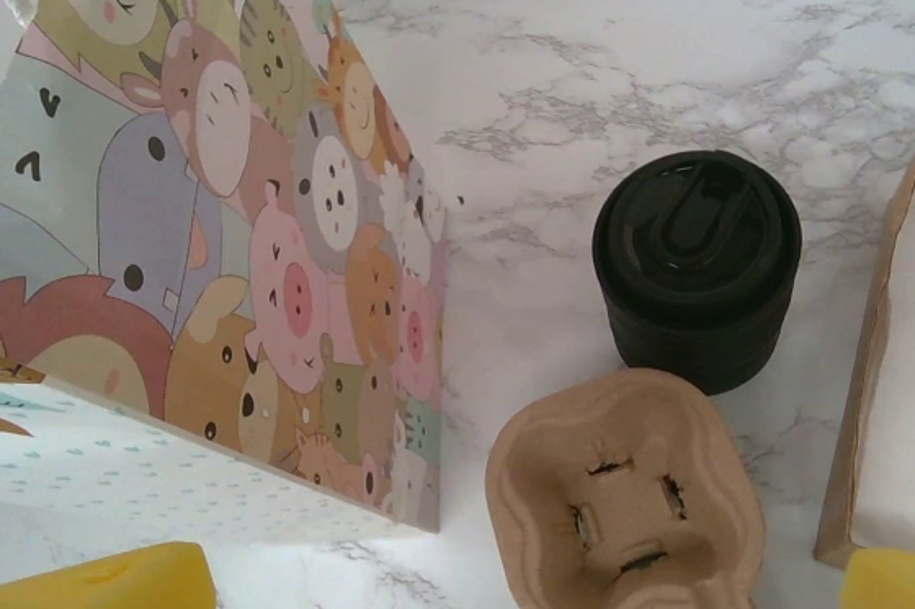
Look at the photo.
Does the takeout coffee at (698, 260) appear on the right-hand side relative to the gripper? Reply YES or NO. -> YES
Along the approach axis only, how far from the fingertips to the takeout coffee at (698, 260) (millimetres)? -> Looks like 184 mm.
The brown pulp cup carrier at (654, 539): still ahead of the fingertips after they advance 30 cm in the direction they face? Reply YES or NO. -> NO
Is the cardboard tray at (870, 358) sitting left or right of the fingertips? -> Right, judging by the image.
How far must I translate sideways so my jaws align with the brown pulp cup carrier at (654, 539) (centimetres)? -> I'd say 5.7 cm right.
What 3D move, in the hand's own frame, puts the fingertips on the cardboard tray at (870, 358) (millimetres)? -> It's 153 mm right, 59 mm down and 186 mm forward in the gripper's frame.
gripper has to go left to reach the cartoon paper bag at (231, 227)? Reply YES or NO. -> YES
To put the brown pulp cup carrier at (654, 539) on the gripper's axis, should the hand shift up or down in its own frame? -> It's down in the gripper's frame.
